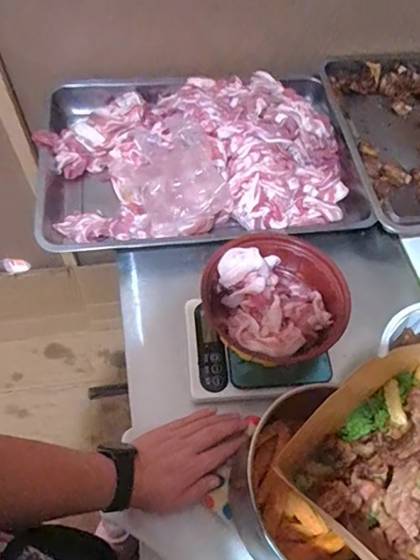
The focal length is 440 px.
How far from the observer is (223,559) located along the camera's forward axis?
1.483 feet

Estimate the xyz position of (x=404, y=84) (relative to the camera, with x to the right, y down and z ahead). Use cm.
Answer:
(35.2, -35.4, 80.4)

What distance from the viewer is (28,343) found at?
1.33 metres

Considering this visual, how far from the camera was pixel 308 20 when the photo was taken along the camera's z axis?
1.04 metres

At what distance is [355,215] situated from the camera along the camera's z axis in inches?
26.22

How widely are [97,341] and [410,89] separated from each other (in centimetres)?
104.4

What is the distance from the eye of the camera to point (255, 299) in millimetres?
541

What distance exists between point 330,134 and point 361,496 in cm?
53.0

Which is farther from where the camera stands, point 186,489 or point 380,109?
point 380,109

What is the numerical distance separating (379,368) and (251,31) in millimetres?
899

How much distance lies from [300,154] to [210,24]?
1.529 ft

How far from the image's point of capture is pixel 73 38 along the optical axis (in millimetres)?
788

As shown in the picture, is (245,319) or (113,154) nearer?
(245,319)

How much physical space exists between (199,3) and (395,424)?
2.859 feet

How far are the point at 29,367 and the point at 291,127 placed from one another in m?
1.08

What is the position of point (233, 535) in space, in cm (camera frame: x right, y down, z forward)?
(2.4, 26.4, 46.1)

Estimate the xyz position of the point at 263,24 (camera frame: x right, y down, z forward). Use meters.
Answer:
(0.122, -0.581, 1.015)

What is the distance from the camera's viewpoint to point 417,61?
0.81 metres

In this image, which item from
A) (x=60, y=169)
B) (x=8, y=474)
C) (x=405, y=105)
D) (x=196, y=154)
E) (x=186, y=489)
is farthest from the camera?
(x=405, y=105)

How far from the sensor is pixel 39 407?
54.24 inches

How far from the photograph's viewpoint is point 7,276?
121.6 cm

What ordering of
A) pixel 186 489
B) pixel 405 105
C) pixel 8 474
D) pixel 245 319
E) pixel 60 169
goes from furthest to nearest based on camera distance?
pixel 405 105
pixel 60 169
pixel 245 319
pixel 186 489
pixel 8 474

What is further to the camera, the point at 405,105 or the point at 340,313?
the point at 405,105
